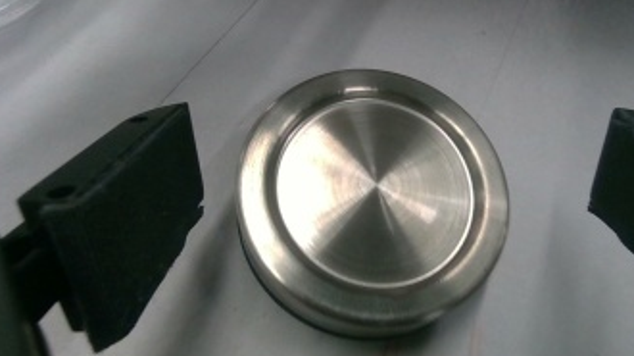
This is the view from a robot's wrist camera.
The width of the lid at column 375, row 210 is 70 millimeters.
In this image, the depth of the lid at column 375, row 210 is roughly 107 millimeters.
